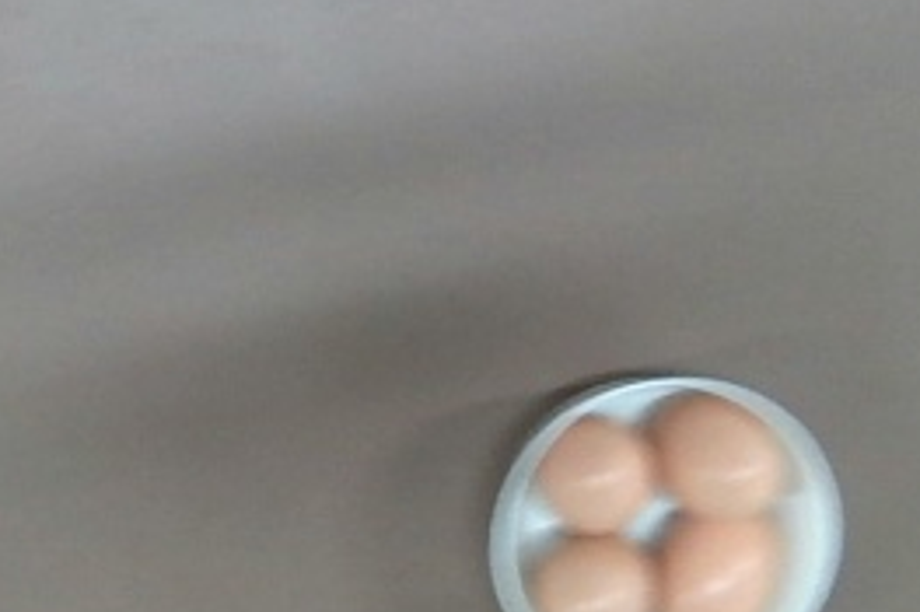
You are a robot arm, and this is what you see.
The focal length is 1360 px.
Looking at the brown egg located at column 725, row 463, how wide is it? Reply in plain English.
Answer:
I'd estimate 4.9 centimetres.
